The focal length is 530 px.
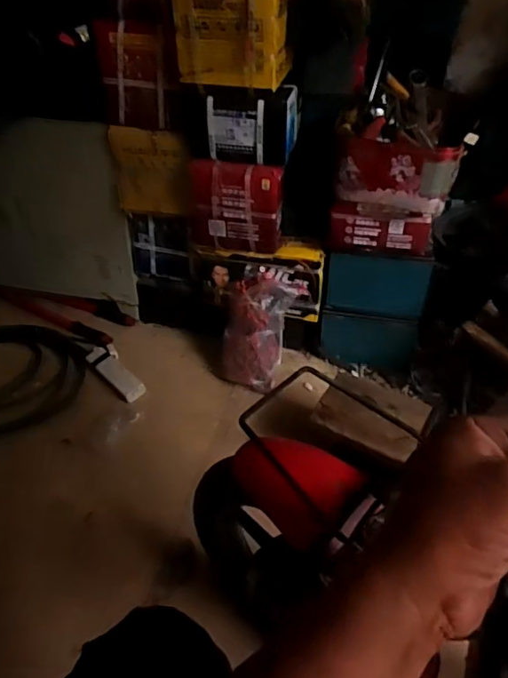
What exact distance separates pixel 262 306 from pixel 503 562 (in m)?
1.034

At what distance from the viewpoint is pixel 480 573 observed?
0.249m

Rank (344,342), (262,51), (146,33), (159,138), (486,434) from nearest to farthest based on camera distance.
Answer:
(486,434) → (262,51) → (146,33) → (159,138) → (344,342)

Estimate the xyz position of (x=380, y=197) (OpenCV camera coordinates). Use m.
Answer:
(0.246, -0.275, 1.031)

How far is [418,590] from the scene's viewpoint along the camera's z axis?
250 mm

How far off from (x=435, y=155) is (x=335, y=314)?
1.503ft

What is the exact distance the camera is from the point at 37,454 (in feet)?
3.621

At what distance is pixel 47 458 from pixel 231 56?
0.879 m

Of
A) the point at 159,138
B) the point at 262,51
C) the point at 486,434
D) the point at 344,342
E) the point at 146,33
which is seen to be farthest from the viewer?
the point at 344,342

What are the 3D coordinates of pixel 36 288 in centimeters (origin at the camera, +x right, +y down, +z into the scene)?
(-66.6, -15.6, 163.3)

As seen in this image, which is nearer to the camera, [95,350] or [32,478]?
[32,478]

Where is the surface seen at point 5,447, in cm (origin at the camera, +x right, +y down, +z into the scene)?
(-52.0, 22.6, 112.0)

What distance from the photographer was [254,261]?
1.279m

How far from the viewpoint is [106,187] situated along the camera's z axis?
56.65 inches

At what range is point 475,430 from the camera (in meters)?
0.287

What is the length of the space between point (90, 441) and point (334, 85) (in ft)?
3.251

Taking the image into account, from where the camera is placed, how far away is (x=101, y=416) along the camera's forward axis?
1279mm

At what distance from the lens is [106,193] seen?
144.9cm

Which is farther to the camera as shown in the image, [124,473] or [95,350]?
[95,350]

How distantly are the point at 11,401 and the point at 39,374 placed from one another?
11.3cm

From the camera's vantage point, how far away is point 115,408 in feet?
4.288

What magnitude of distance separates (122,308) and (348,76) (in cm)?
85.5

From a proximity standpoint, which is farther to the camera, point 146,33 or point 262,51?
point 146,33
